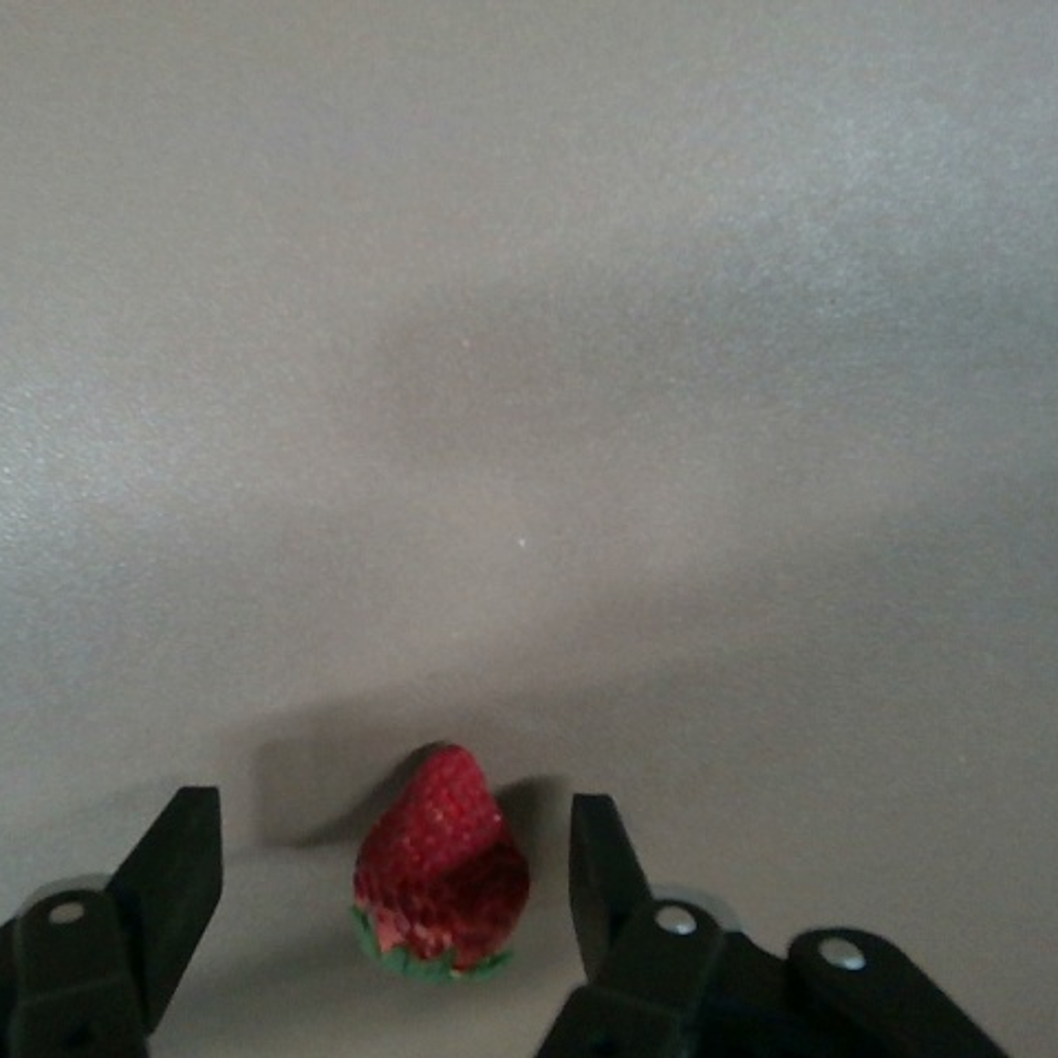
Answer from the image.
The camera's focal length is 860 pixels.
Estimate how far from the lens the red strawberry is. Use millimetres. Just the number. 148
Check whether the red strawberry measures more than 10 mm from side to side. yes
